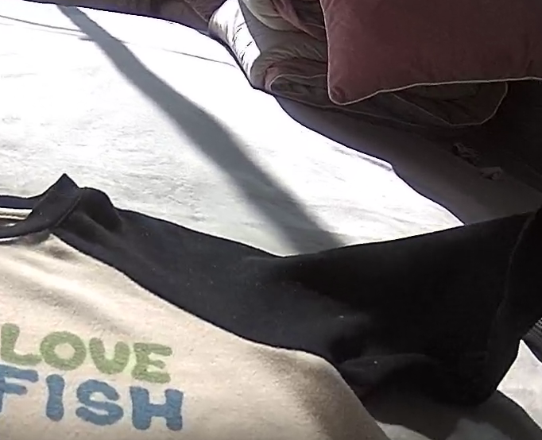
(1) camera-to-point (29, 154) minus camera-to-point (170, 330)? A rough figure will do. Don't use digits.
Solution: one hundred fifty-four millimetres
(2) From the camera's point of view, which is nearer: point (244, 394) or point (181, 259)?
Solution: point (244, 394)
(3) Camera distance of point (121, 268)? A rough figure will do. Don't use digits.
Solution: three hundred thirteen millimetres
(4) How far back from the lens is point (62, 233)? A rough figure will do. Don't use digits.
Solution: three hundred twenty-three millimetres
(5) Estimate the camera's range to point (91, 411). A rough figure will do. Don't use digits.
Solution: two hundred twelve millimetres
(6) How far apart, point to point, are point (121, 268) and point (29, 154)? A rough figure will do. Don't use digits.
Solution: one hundred seventy-seven millimetres
